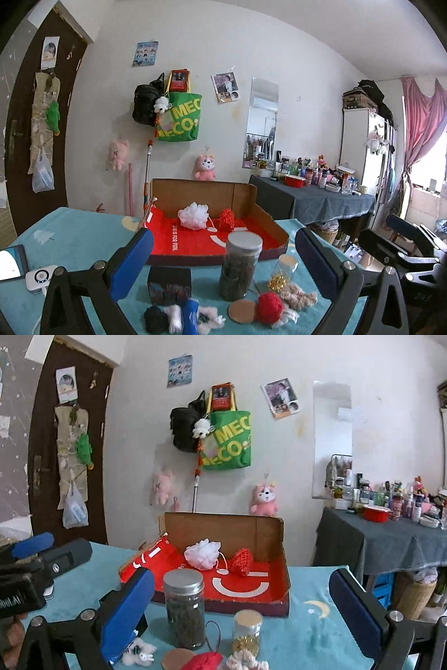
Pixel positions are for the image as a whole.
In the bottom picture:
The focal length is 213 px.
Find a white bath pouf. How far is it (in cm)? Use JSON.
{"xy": [203, 554], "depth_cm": 53.9}
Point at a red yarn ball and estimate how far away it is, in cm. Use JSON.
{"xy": [199, 666], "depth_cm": 20.6}
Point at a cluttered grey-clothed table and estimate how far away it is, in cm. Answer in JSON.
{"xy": [397, 541], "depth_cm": 75.6}
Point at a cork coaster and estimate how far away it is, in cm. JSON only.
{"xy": [175, 661], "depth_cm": 24.0}
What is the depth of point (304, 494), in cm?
144.1
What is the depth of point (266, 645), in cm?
29.3
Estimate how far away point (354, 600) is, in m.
0.075
